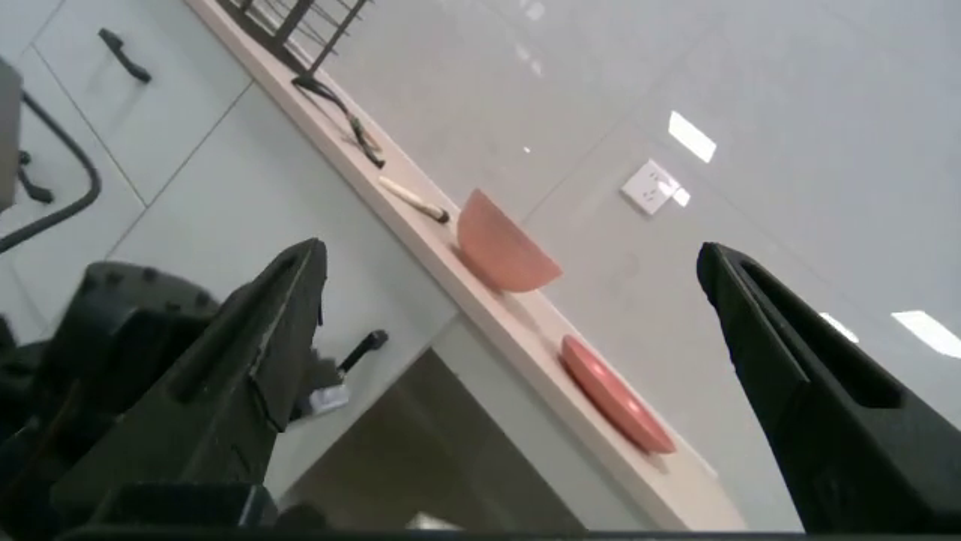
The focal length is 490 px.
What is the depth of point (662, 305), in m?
0.962
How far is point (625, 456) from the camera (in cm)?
42.7
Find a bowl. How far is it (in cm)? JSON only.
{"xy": [502, 256], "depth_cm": 53.5}
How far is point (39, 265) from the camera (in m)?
0.673
